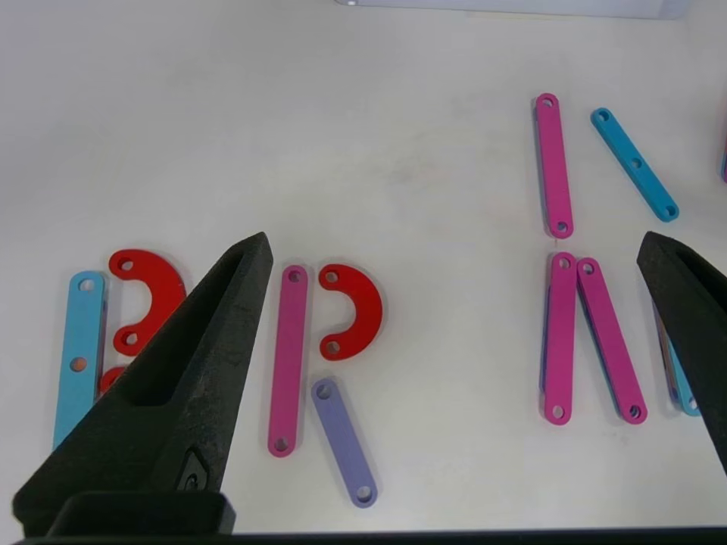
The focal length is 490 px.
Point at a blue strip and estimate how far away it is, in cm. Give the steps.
Position in the image: (627, 154)
Edge pixels: (596, 110), (673, 219)
Size in the image = sqrt((673 - 596)^2 + (219 - 110)^2) = 133 px
Physical size ≈ 12.0 cm
Depth = focal length * physical size / size in the image = 490 * 12.0 / 133 = 44.2 cm
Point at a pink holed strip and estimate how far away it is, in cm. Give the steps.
Position in the image: (291, 330)
Edge pixels: (280, 457), (296, 266)
Size in the image = sqrt((296 - 280)^2 + (457 - 266)^2) = 192 px
Physical size ≈ 12.9 cm
Depth = focal length * physical size / size in the image = 490 * 12.9 / 192 = 32.9 cm
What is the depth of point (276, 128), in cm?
38.5
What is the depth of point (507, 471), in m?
0.341
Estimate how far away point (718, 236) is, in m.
0.427
